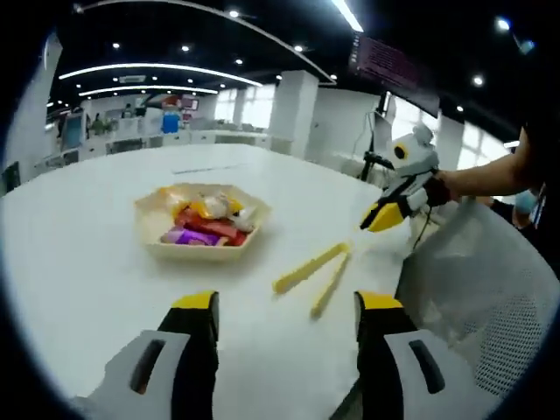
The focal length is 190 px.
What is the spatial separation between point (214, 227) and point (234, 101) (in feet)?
19.669

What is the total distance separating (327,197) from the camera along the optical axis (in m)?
0.501

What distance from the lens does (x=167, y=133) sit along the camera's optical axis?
1.876 metres

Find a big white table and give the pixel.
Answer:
(79, 254)

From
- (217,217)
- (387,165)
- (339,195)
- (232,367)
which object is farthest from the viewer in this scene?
(387,165)

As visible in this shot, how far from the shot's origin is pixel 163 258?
7.06 inches

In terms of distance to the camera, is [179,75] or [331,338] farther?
[179,75]

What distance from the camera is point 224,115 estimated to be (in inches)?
202.44

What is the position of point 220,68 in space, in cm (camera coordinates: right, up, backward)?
(-176.1, 391.1, -365.4)

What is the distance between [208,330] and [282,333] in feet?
0.299

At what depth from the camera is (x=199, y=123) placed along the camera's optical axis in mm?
3386

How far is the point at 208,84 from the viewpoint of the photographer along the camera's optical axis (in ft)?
14.921

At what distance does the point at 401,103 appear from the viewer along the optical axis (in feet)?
10.131

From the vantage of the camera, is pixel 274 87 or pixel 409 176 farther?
pixel 274 87

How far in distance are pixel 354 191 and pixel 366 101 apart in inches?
178.29

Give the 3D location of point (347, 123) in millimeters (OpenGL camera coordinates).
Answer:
(1591, 2284, -4171)

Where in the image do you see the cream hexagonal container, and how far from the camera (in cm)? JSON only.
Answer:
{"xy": [203, 220], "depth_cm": 21.5}

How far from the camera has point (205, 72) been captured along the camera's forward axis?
3506mm

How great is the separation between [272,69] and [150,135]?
363.2 centimetres
